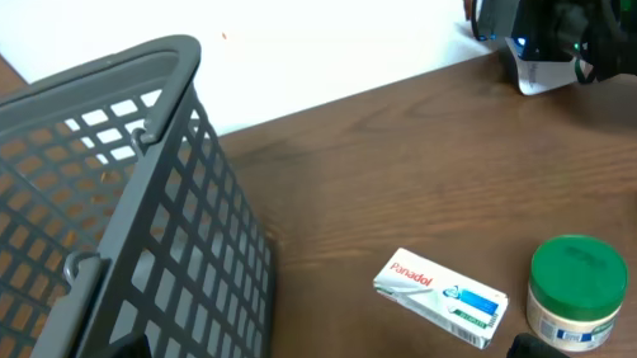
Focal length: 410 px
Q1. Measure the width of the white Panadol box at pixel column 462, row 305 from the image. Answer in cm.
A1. roughly 5.3 centimeters

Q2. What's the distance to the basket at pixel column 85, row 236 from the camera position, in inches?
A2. Looks like 19.1 inches.

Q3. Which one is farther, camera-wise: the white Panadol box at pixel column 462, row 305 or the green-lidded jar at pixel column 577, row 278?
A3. It would be the white Panadol box.

